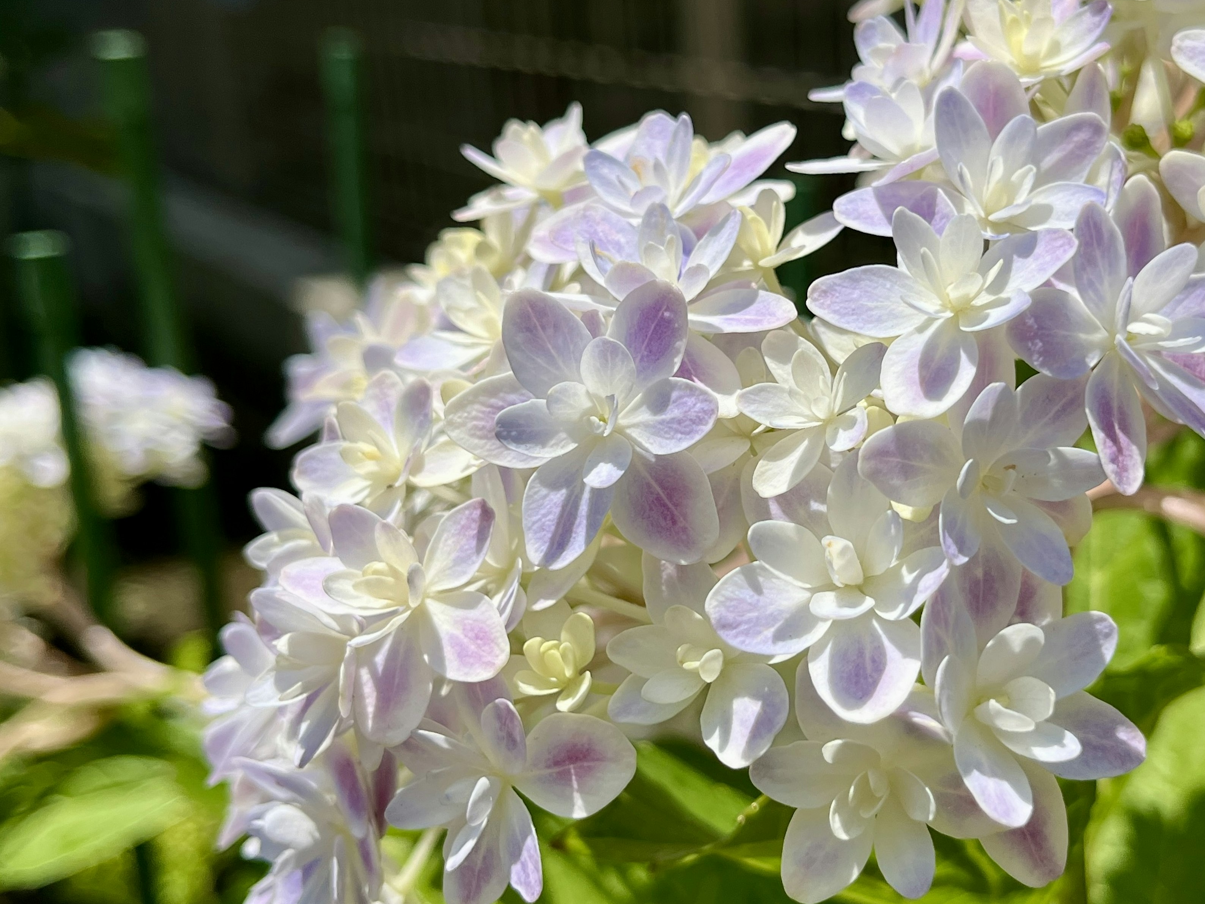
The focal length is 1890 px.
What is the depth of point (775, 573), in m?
0.256
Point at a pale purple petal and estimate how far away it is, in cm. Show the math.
Position in the image: (1118, 424)
Opposite edges: (1108, 358), (1129, 492)
Apparent span = sqrt((1129 - 1108)^2 + (492 - 358)^2) = 136 px
Actual span: about 1.8 cm
Distance = focal length * actual span / apparent span = 1890 * 1.8 / 136 = 25.0 cm
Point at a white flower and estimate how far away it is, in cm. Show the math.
Position in the image: (835, 597)
Opposite edges: (806, 481), (873, 720)
Apparent span = sqrt((873 - 806)^2 + (720 - 481)^2) = 248 px
Actual span: about 3.3 cm
Distance = focal length * actual span / apparent span = 1890 * 3.3 / 248 = 25.1 cm
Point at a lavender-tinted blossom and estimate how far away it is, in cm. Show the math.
Position in the image: (1135, 338)
Opposite edges: (1094, 207), (1141, 484)
Apparent span = sqrt((1141 - 1094)^2 + (484 - 207)^2) = 281 px
Actual span: about 3.8 cm
Distance = focal length * actual span / apparent span = 1890 * 3.8 / 281 = 25.6 cm
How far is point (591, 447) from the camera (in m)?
0.261
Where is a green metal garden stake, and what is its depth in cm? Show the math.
Position in the image: (159, 280)
Opposite edges: (115, 30), (216, 629)
Apparent span = sqrt((216 - 115)^2 + (629 - 30)^2) = 607 px
Actual span: about 18.3 cm
Distance = focal length * actual span / apparent span = 1890 * 18.3 / 607 = 57.0 cm
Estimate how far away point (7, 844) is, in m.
0.499
